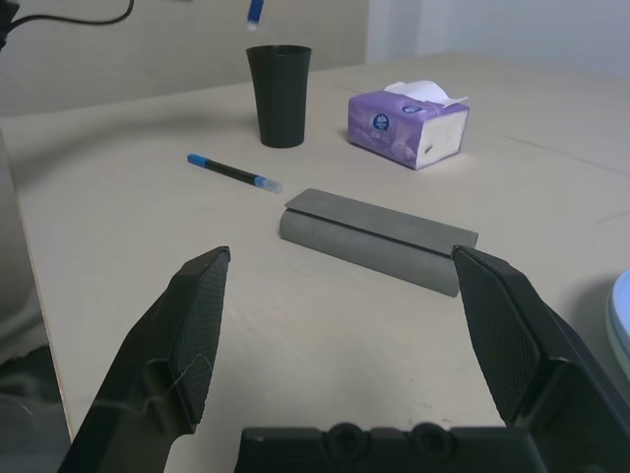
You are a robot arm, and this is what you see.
width of the soft tissue wad at [409, 123] in scene (cm)	15
the black cup at [279, 68] camera depth (cm)	46
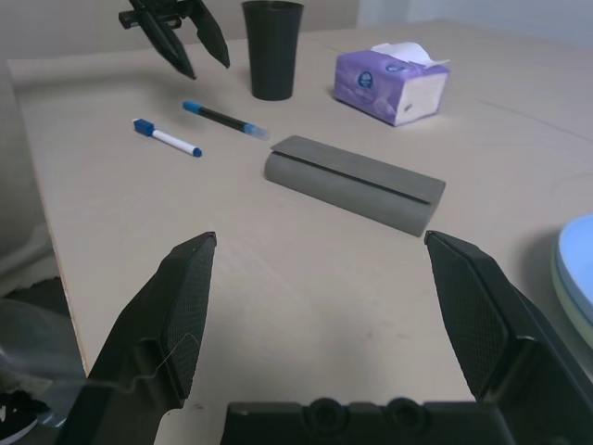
the black cup at [272, 22] camera depth (cm)	46
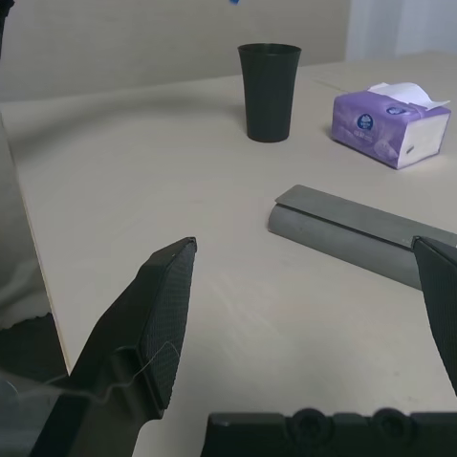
the black cup at [270, 65] camera depth (cm)	47
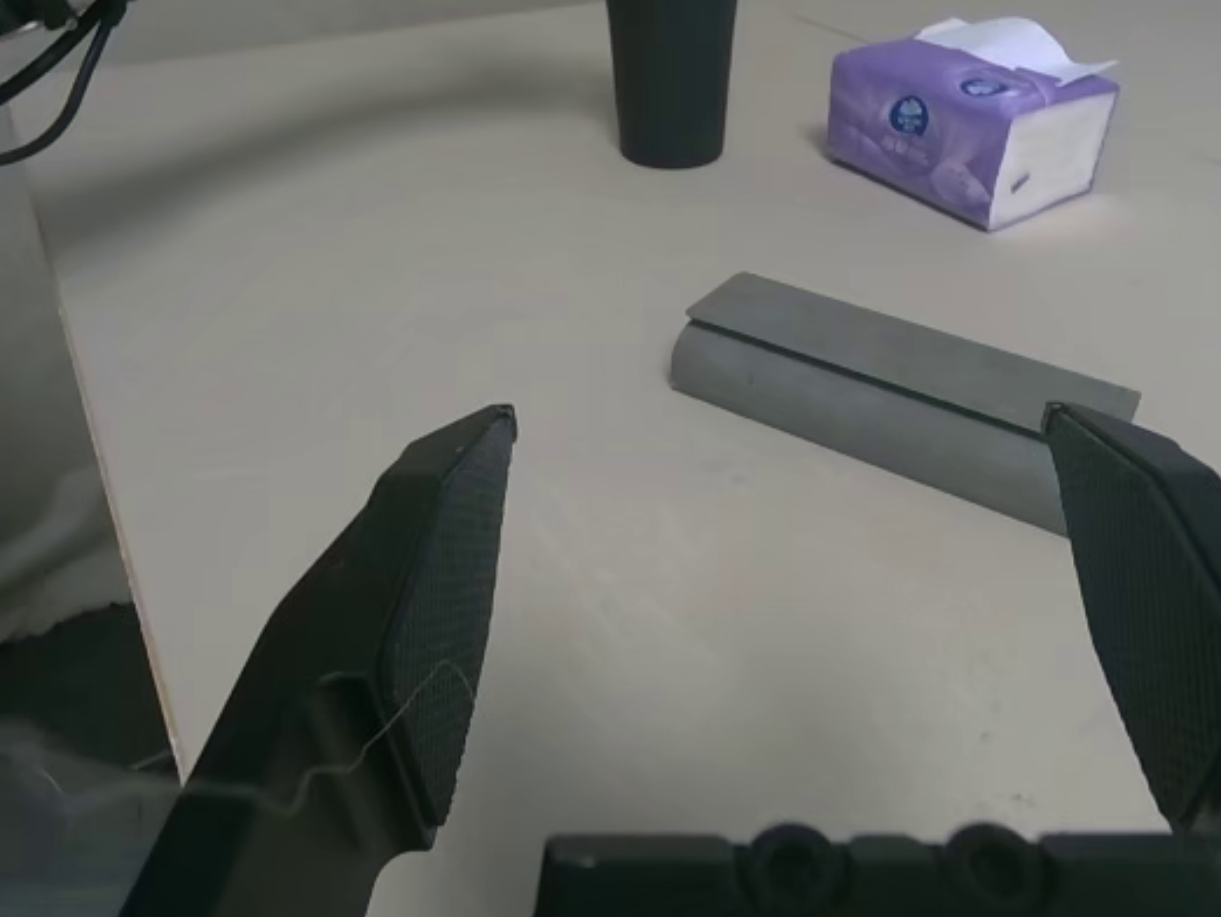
the soft tissue wad at [976, 118] camera depth (cm)	45
